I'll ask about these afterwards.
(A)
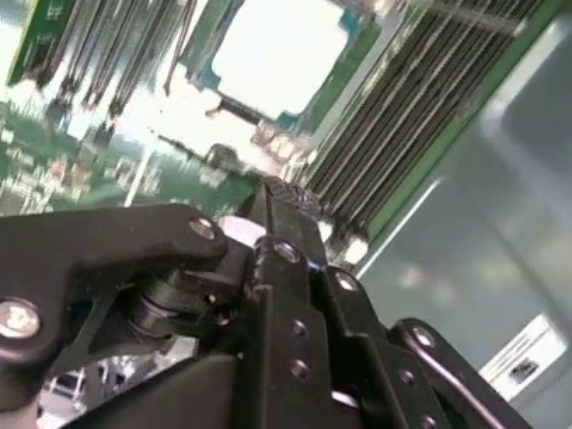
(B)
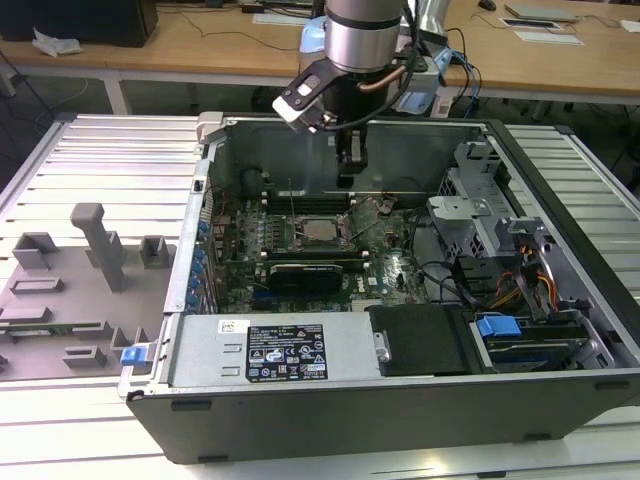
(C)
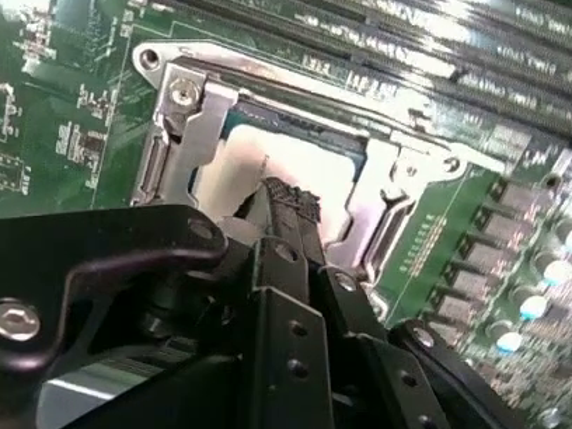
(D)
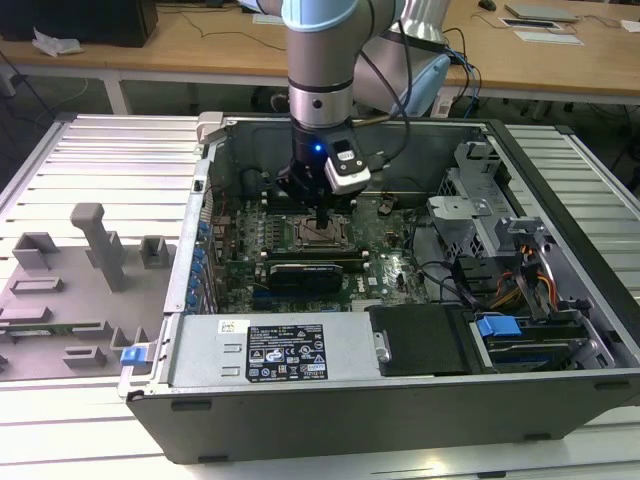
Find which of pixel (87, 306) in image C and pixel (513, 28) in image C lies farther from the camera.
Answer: Pixel (513, 28) in image C.
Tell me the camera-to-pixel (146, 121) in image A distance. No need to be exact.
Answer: ~237 mm.
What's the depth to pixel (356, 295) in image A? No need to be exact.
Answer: ~129 mm.
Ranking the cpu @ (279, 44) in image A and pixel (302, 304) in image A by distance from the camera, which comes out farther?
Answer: The cpu @ (279, 44) in image A.
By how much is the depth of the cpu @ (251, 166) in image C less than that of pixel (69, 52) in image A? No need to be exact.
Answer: 53 mm.
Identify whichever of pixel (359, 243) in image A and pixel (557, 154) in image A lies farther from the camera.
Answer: Pixel (359, 243) in image A.
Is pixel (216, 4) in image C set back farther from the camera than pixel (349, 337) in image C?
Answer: Yes.
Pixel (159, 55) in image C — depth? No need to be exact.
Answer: ~157 mm.
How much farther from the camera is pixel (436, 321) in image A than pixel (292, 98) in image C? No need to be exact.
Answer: 58 mm.
